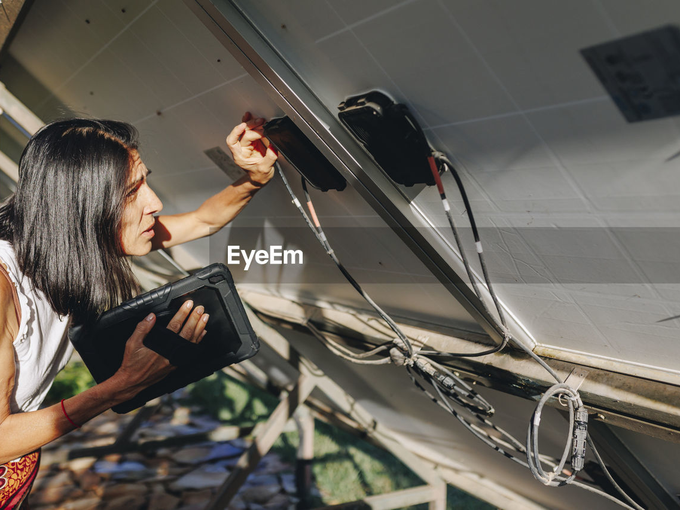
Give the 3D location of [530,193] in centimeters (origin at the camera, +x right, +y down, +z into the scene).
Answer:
(36, -12, 91)

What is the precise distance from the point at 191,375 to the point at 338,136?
28.2 inches

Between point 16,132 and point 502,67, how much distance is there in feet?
12.0

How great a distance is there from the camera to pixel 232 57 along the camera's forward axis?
45.5 inches

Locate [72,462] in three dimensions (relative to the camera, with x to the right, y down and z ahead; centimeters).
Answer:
(-191, 148, 327)

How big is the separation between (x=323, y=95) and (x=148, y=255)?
241 cm

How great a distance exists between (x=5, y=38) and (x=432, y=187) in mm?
1948

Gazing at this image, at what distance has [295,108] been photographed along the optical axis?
1019mm

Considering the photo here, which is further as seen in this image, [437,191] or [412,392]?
[412,392]

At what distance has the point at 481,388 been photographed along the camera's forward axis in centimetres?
167

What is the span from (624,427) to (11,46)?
2.66m

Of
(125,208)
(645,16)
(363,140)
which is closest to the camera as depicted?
(645,16)

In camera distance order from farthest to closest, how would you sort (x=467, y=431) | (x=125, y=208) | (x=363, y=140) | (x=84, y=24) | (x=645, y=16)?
(x=467, y=431)
(x=84, y=24)
(x=125, y=208)
(x=363, y=140)
(x=645, y=16)

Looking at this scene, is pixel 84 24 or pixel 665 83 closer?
pixel 665 83

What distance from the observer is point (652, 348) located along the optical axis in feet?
3.41

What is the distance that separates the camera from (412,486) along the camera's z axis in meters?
3.26

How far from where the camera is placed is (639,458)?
4.69 feet

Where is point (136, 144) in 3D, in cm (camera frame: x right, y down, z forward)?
(-56, -30, 126)

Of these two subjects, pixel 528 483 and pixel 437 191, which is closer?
pixel 437 191

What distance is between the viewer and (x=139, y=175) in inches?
48.3

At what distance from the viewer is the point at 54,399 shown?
388cm

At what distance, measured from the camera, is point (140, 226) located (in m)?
1.27

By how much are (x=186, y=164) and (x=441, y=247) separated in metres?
1.16
